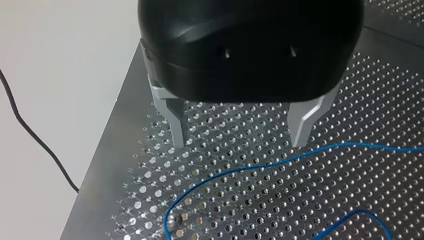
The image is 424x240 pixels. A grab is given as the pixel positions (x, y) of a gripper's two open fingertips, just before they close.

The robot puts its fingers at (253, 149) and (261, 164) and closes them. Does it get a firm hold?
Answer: No

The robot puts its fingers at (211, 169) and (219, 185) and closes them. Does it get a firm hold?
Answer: Yes

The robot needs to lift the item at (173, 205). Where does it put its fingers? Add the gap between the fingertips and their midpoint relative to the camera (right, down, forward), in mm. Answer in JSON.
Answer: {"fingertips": [[199, 173], [209, 191]], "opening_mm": 27, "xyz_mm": [-15, 71, 407]}

